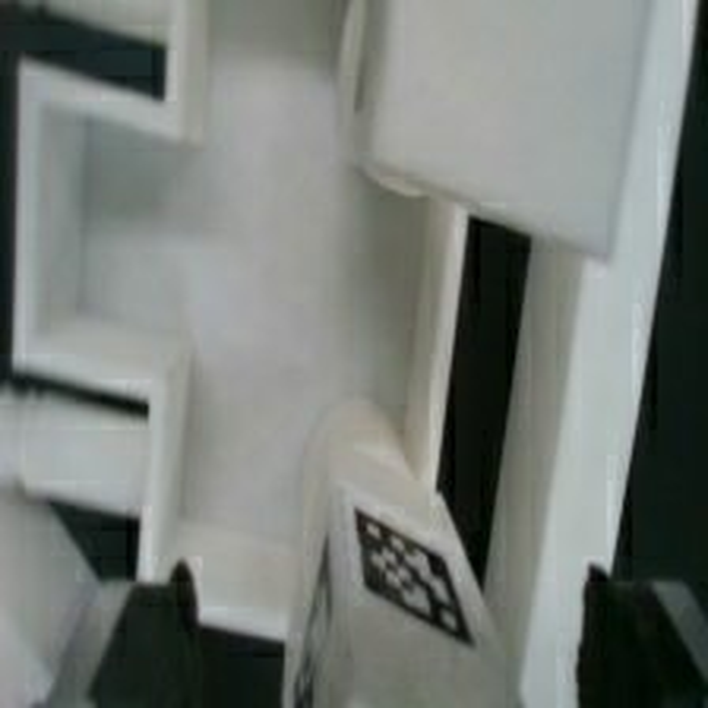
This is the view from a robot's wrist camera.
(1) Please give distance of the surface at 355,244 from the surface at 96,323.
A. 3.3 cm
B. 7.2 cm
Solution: B
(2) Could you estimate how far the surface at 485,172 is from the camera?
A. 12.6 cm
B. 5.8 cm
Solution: B
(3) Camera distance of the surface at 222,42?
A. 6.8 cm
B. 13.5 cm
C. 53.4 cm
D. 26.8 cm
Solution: B
